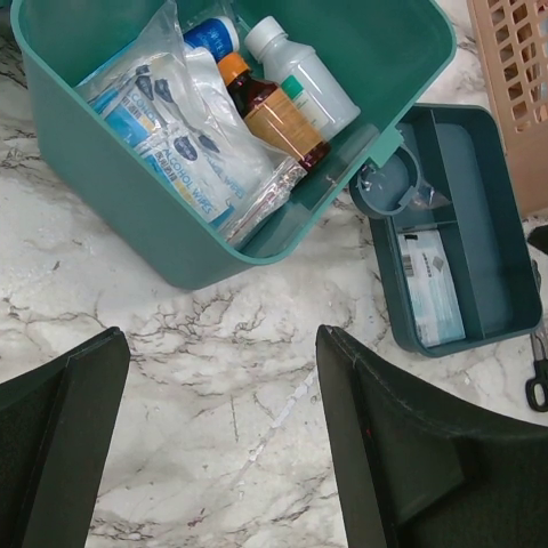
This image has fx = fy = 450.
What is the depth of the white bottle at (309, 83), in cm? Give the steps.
Real span ≈ 9.9 cm
Edges: (255, 26), (347, 124)
Span in the image = √((347 - 255)² + (124 - 26)²) = 134 px
Depth = focal length × real span / span in the image = 450 × 9.9 / 134 = 33.2 cm
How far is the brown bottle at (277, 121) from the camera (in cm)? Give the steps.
Real span ≈ 9.8 cm
Edges: (218, 63), (318, 162)
Span in the image = √((318 - 218)² + (162 - 63)²) = 141 px
Depth = focal length × real span / span in the image = 450 × 9.8 / 141 = 31.3 cm
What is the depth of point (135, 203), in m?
0.227
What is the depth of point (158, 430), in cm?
29.1
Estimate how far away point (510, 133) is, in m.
0.447
